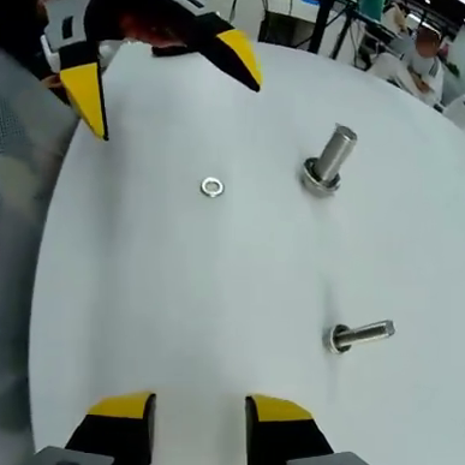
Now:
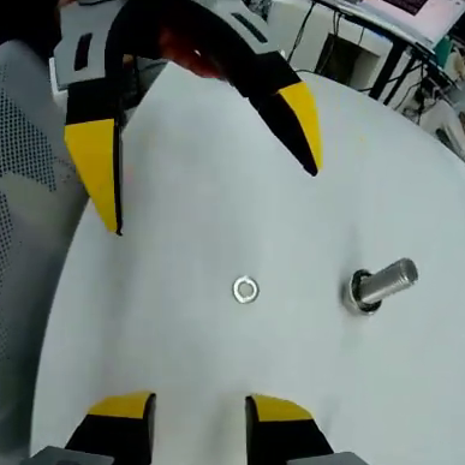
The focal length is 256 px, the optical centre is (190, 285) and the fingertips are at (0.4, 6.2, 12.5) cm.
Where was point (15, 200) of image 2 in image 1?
out of view
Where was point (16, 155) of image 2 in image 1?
out of view
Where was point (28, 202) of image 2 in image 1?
[10, 181]
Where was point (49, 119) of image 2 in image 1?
[29, 105]
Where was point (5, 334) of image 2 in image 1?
out of view
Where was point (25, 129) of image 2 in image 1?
[6, 118]
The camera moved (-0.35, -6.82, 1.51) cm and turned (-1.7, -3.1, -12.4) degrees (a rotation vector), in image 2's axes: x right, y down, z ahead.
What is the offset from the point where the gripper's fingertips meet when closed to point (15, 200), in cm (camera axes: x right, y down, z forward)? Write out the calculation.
In image 1: out of view, so can't triangulate
Depth: about 16.4 cm
Right of the camera: about -14.3 cm
Down from the camera: about -7.0 cm
From the fingertips = (right, down, depth) - fingertips = (-14.3, -7.0, 16.4) - (0.4, 6.2, 12.5) = (-14.7, -13.2, 3.9) cm
Is that point where the fingertips would close? no
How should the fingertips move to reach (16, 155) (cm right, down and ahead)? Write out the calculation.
In image 1: out of view, so can't triangulate
Depth: about 15.2 cm
Right of the camera: about -14.2 cm
Down from the camera: about -10.6 cm
From the fingertips = (right, down, depth) - fingertips = (-14.2, -10.6, 15.2) - (0.4, 6.2, 12.5) = (-14.6, -16.8, 2.7) cm
Is that point where the fingertips would close? no
